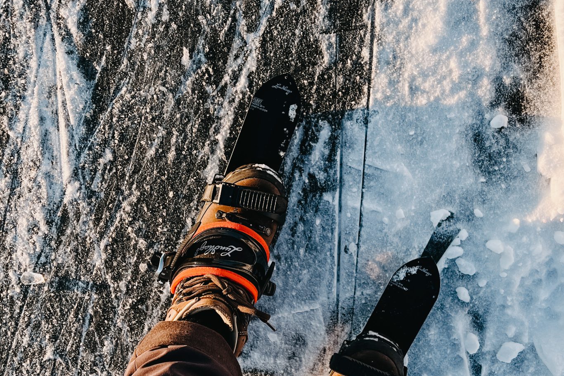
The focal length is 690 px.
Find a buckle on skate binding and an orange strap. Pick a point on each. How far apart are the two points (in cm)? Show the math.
Buckle on skate binding: pixel (245, 199), depth ≈ 92.8 cm
Orange strap: pixel (215, 273), depth ≈ 91.2 cm
Offset in the image plane ≈ 10.6 cm
Depth offset = 92.8 - 91.2 = 1.6 cm
Total distance = √(offset in the image plane² + depth offset²) = √(10.6² + 1.6²) = 10.7 cm
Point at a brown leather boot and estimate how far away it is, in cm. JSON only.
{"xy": [228, 254], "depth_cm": 92.0}
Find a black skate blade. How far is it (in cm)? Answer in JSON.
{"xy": [268, 124], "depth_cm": 96.3}
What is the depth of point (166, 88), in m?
1.009
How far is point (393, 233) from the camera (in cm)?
95.9
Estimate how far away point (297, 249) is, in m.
0.990
